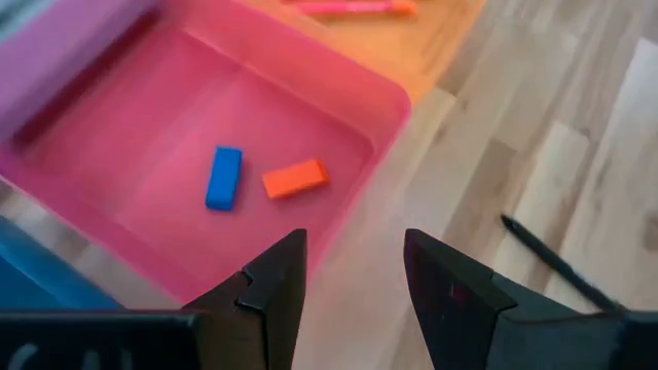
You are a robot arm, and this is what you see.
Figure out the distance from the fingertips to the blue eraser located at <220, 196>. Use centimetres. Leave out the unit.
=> 17.0
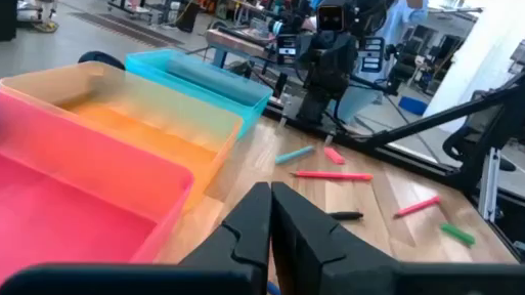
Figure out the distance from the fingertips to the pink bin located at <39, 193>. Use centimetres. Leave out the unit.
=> 30.0
